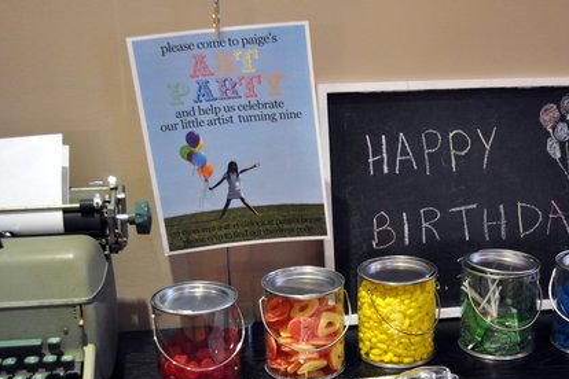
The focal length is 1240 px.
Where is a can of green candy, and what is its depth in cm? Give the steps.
Pixel: (499, 304)
Edge pixels: (495, 360), (502, 249)
Span in pixels = √((502 - 495)² + (360 - 249)²) = 111 px
Actual span ≈ 12.2 cm
Depth = focal length · actual span / span in pixels = 1240 · 12.2 / 111 = 136.3 cm
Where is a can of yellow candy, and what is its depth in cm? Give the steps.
Pixel: (397, 311)
Edge pixels: (396, 367), (397, 256)
Span in pixels = √((397 - 396)² + (367 - 256)²) = 111 px
Actual span ≈ 11.9 cm
Depth = focal length · actual span / span in pixels = 1240 · 11.9 / 111 = 132.9 cm
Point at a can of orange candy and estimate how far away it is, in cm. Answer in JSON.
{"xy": [304, 323], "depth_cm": 129.1}
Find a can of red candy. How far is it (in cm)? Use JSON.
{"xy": [198, 341], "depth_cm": 126.6}
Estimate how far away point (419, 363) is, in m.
1.35
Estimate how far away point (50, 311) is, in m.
1.21
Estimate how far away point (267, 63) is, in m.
1.35
